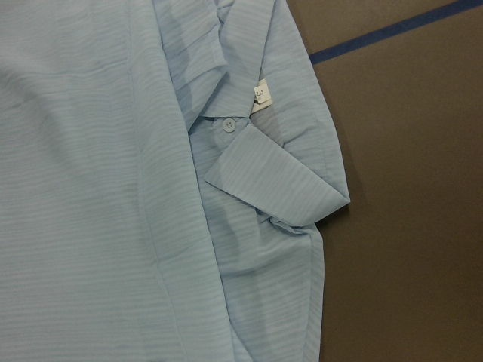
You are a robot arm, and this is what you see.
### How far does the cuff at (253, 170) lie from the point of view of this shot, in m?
0.294 metres

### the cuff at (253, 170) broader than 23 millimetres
Yes

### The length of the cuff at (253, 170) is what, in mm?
98 millimetres

